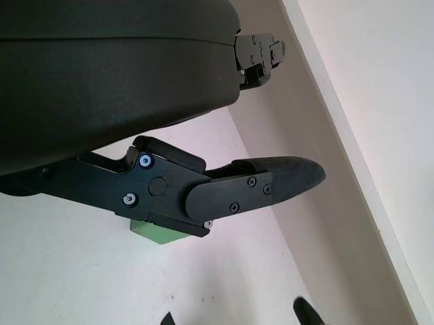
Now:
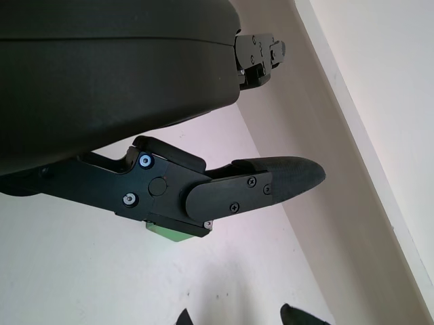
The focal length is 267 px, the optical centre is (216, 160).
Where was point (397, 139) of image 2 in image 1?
[385, 145]
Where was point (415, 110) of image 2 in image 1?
[402, 117]
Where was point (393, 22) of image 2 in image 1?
[381, 30]
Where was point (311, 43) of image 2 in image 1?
[302, 49]
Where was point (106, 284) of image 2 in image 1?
[88, 287]
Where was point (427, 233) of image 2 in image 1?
[412, 237]
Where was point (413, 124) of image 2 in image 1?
[400, 130]
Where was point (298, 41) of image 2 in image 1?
[289, 47]
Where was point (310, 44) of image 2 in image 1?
[300, 50]
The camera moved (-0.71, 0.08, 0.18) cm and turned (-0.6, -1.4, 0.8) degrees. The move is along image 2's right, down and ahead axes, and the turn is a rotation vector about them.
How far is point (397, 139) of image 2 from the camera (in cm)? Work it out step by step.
Match in image 1: (385, 145)
Lens distortion: small
Without the rotation = (385, 145) rotated by (0.6, 1.4, -0.8) degrees = (394, 139)
Parallax in x = 394 - 397 = -3 px, too small to triangulate
Depth ≈ 55.5 cm
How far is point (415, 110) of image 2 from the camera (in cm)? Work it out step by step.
Match in image 1: (402, 117)
Lens distortion: small
Without the rotation = (402, 117) rotated by (0.6, 1.4, -0.8) degrees = (412, 111)
Parallax in x = 412 - 415 = -3 px, too small to triangulate
Depth ≈ 53.8 cm
